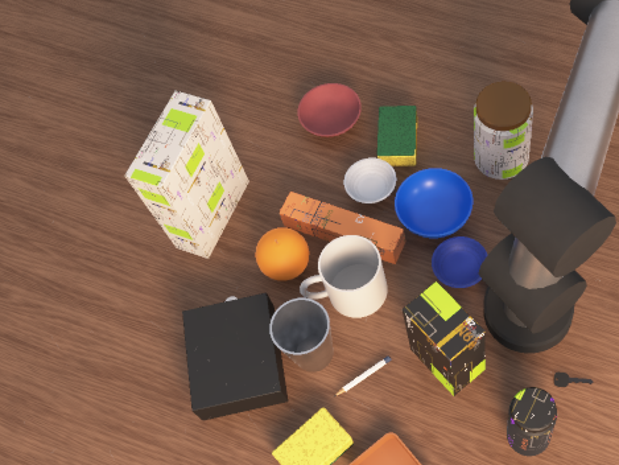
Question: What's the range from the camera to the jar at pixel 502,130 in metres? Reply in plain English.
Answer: 1.23 metres from the camera.

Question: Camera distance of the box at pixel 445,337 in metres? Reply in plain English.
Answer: Roughly 1.08 metres.

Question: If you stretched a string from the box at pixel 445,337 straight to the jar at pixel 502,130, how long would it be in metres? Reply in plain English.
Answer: Looks like 0.34 metres.

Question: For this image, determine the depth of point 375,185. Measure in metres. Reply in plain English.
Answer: Depth: 1.38 metres.

